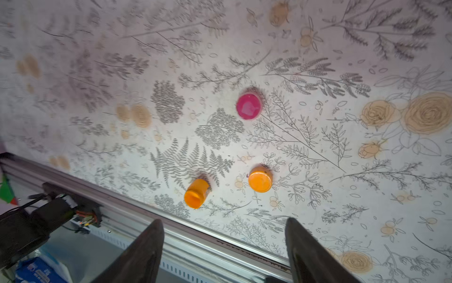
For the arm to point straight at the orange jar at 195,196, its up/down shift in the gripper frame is 3.7 in down.
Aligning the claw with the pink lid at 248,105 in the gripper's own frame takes 1.2 in right and 1.4 in up.
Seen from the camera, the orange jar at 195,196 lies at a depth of 9.5 in.
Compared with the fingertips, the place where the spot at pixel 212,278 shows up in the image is lower.
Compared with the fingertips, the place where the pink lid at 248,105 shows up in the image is higher.
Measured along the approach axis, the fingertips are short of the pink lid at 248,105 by 5.2 in.
